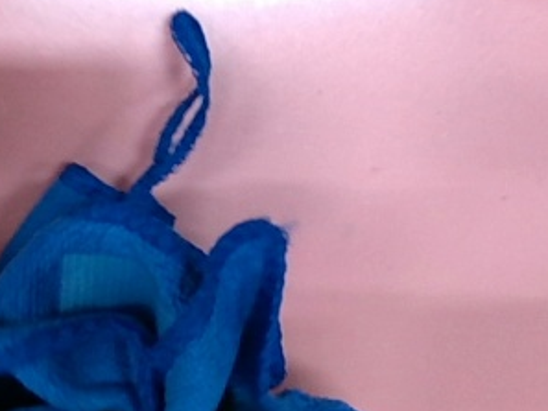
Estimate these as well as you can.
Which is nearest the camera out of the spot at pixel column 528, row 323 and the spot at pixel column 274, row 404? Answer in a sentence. I'd say the spot at pixel column 274, row 404.
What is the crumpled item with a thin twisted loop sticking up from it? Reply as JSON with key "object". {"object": "piece of cloth with a hanging loop"}
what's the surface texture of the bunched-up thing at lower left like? Crinkled and wrinkled
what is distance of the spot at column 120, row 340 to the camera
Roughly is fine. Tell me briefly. Roughly 161 millimeters.
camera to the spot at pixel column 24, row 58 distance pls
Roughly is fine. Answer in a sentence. I'd say 178 millimeters.
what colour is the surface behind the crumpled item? Pale pink
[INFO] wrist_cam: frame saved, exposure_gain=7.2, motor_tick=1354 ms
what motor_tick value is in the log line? 1354 ms
